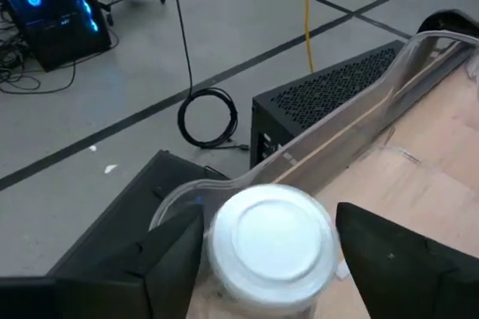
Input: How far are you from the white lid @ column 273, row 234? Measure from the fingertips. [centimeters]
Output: 1.4 cm
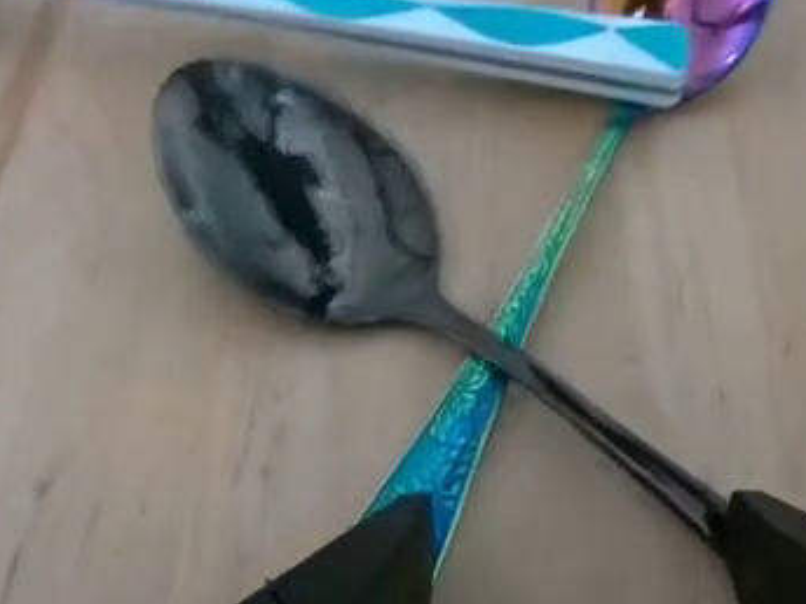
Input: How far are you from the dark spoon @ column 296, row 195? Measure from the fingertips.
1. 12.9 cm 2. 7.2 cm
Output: 2
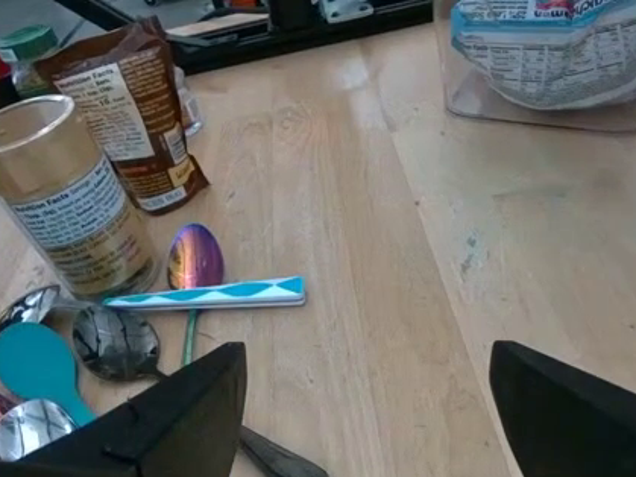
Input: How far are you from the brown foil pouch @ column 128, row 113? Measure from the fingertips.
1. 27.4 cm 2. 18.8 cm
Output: 1
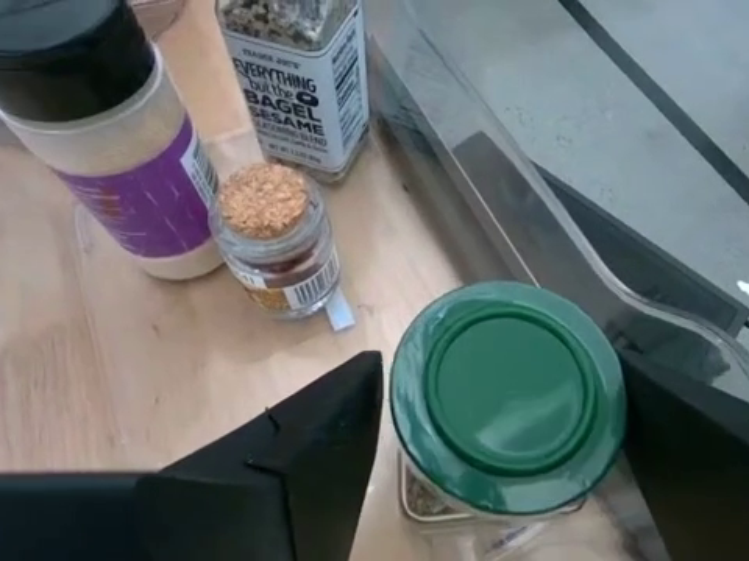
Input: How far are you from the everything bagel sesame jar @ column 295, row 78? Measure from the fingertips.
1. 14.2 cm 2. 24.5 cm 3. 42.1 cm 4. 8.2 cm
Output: 1
